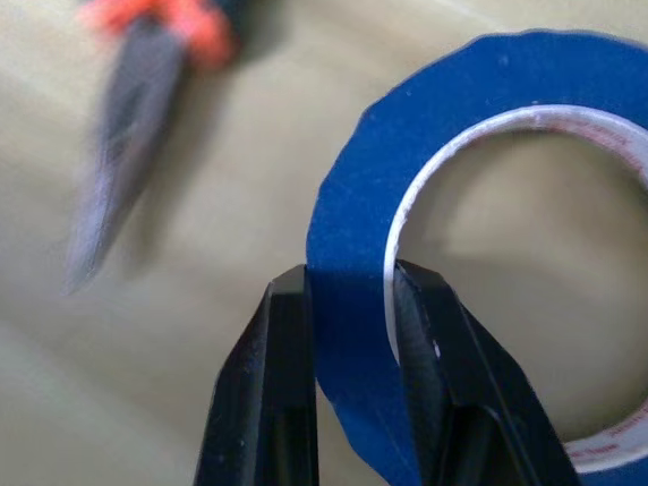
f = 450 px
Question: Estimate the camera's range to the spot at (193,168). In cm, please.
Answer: 11.6

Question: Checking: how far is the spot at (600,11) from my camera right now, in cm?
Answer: 13.1

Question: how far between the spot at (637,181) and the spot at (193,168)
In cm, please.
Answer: 11.5

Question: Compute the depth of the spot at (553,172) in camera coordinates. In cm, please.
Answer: 11.8

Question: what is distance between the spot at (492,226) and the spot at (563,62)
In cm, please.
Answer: 4.1

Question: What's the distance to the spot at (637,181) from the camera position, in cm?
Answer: 11.6

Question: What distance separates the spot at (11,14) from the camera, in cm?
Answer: 11.9

